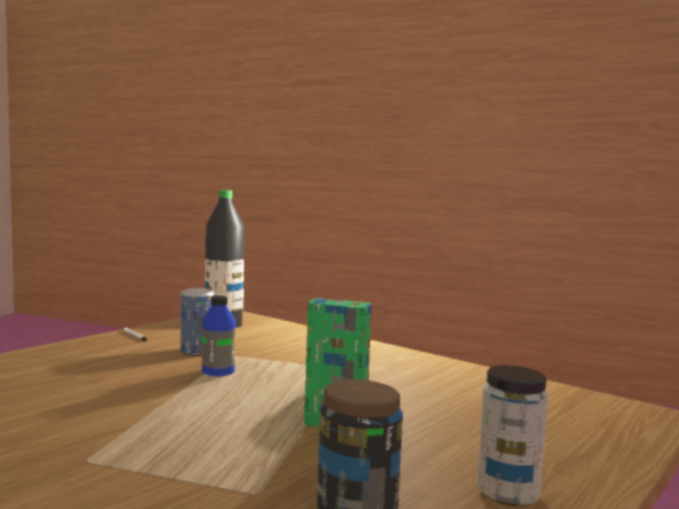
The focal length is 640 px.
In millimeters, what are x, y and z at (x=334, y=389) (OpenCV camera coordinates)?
(-7, 142, 671)

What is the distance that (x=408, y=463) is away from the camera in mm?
819

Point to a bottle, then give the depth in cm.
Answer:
(225, 255), 141.1 cm

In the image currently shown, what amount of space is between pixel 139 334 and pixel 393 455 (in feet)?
2.662

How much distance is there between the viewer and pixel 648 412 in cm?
106.5

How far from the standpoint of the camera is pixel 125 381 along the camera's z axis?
1047 mm

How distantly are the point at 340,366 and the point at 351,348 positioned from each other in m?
0.031

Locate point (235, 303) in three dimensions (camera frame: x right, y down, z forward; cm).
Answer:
(-23.7, 11.5, 143.7)

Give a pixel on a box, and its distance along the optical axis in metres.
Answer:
(334, 348), 0.890 metres

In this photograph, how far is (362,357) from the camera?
88.3 centimetres

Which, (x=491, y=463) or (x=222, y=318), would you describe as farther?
(x=222, y=318)

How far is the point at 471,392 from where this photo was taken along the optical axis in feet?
3.624

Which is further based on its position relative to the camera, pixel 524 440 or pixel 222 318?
pixel 222 318

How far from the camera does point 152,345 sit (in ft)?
4.155

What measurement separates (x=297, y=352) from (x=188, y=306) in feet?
0.780

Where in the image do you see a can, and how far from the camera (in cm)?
[193,320], 120.0 cm

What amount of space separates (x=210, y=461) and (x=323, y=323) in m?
0.238

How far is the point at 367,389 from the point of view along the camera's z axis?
2.222 ft

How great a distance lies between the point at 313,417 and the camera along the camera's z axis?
0.908 metres
